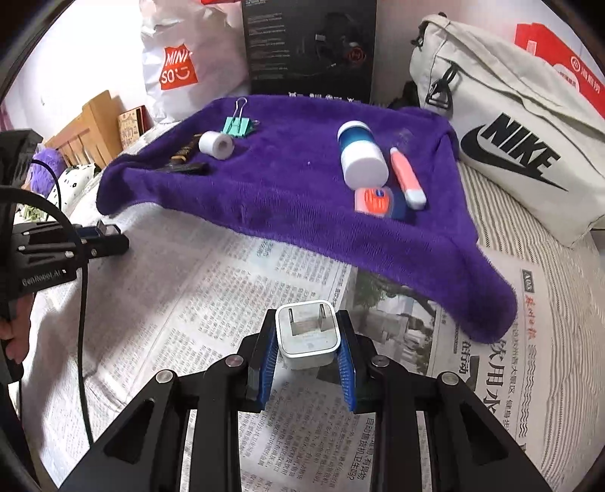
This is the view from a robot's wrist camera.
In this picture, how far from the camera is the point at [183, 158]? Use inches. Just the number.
8.8
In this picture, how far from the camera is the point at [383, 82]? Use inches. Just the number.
12.7
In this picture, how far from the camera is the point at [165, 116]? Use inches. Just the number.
13.2
